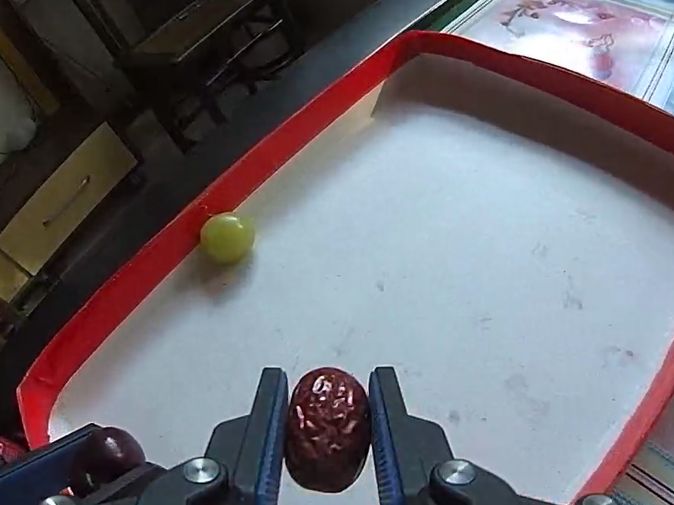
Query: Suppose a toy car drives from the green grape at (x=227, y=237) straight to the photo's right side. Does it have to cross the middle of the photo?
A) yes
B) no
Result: A) yes
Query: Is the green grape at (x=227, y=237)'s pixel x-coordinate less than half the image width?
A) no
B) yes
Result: B) yes
